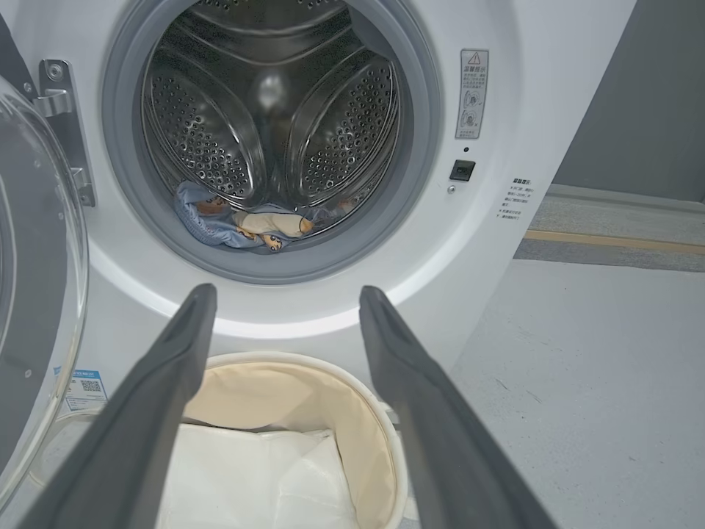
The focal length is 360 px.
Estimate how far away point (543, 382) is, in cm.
78.2
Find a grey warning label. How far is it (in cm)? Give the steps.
Location: (475, 65)
Endpoints: (469, 138), (475, 50)
Apparent size = sqrt((475 - 469)^2 + (138 - 50)^2) = 88 px
True size: about 8.0 cm
Distance = focal length * true size / apparent size = 360 * 8.0 / 88 = 32.7 cm
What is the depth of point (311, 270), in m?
0.445
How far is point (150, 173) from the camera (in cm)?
38.6
